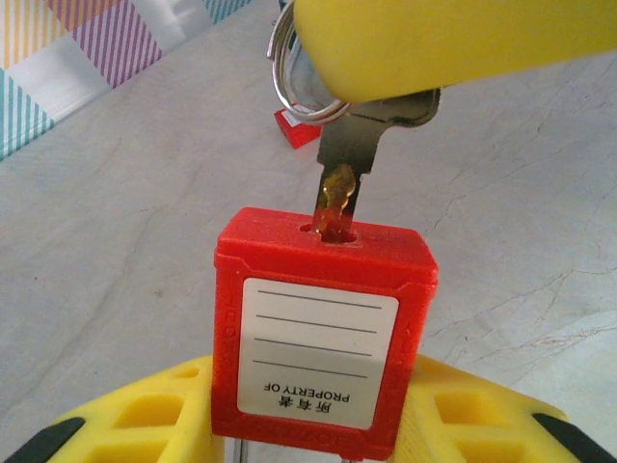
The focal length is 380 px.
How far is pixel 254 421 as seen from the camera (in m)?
0.075

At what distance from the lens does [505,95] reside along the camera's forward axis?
1.049 ft

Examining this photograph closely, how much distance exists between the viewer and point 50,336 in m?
0.303

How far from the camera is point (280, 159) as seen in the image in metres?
0.348

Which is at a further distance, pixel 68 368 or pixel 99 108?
pixel 99 108

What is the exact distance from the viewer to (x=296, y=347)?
7.1cm

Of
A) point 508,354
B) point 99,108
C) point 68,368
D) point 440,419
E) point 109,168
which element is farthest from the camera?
point 99,108

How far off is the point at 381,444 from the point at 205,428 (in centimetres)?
3.4

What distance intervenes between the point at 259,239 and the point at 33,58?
1.794 ft

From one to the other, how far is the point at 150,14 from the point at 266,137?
0.292m

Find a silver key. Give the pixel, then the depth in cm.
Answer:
(353, 154), 6.8 cm

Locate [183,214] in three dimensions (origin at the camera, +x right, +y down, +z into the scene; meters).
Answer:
(-0.108, -0.016, 0.341)

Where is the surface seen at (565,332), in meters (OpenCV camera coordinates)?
(0.146, 0.055, 0.209)

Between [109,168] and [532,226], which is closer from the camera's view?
[532,226]

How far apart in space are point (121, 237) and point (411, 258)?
33.3 cm

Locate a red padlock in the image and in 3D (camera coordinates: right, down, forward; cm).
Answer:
[323,327], at (0.4, 1.7, 7.0)

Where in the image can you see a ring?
[289, 82]

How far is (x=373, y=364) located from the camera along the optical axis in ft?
0.231

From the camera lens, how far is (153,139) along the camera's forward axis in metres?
0.421

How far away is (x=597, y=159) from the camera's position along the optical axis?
0.865 feet
